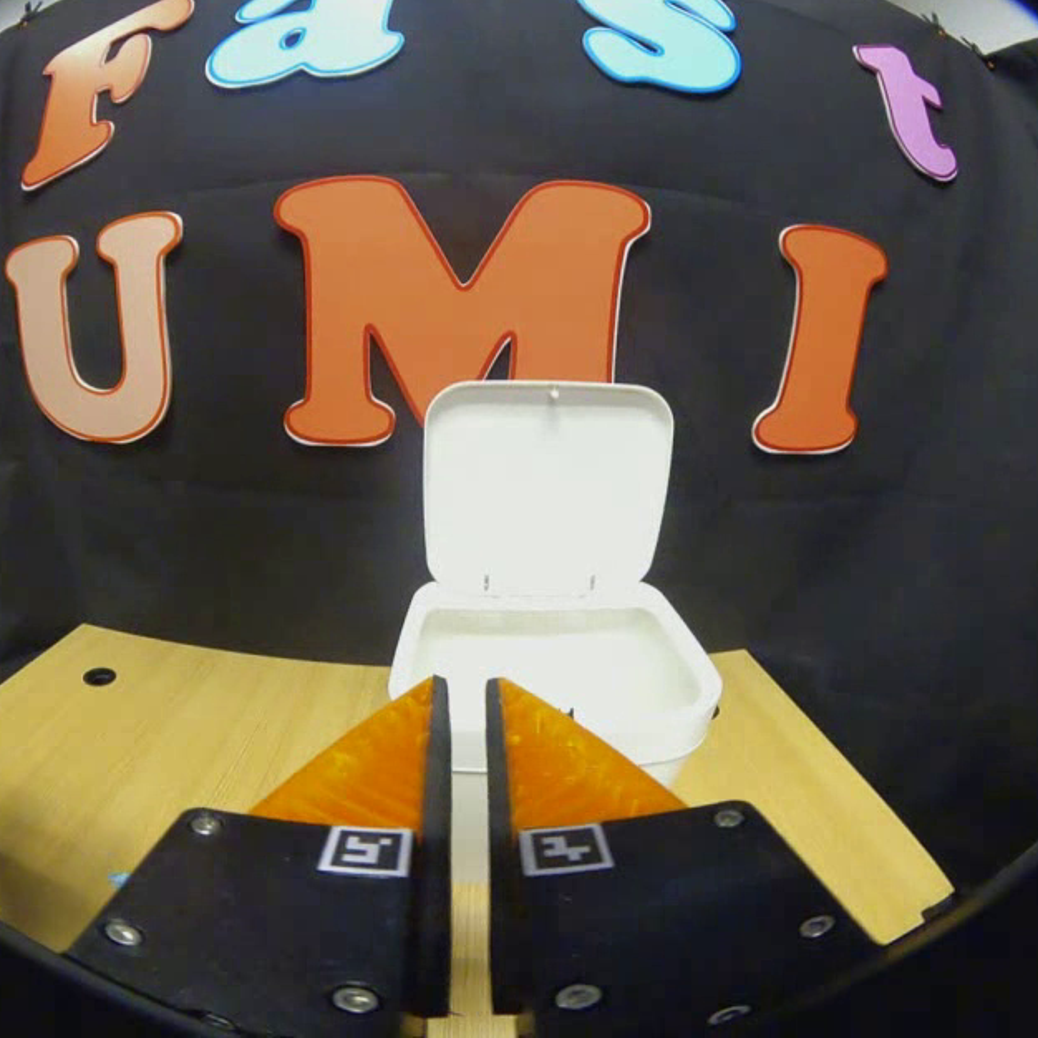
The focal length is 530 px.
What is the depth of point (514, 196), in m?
0.423
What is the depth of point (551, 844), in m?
0.061
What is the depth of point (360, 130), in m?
0.403
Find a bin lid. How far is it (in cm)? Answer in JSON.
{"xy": [544, 451], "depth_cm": 37.7}
